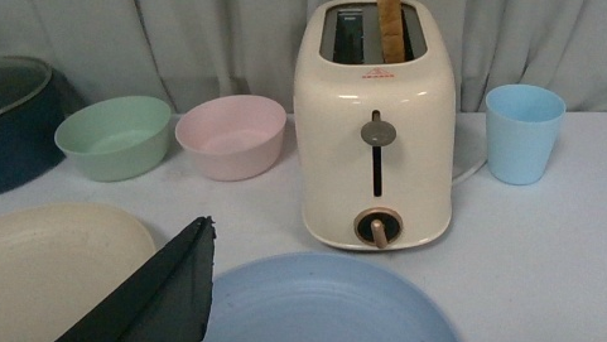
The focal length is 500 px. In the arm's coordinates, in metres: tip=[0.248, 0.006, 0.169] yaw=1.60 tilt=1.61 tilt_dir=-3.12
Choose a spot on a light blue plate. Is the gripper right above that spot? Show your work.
Light blue plate: at (324, 336)
Spot straight below the gripper: below the image
Error right in the image ≈ -0.039 m
Error up in the image ≈ 0.162 m
Image right, in the arm's axes = (cos(yaw), sin(yaw)) = (cos(1.60), sin(1.60)) = (-0.029, 1.000)
Image up, in the arm's axes = (-sin(yaw), cos(yaw)) = (-1.000, -0.029)
Move = error right × image right + error up × image up = -0.039 × (-0.029, 1.000) + 0.162 × (-1.000, -0.029) = (-0.161, -0.044) m
New position = tip + move = (0.248, 0.006) + (-0.161, -0.044) = (0.087, -0.038) m
Distance to move = √((-0.161)² + (-0.044)²) = 0.167 m
Lined up (within 0.02 m)? 0.167 ≥ 0.02, so no
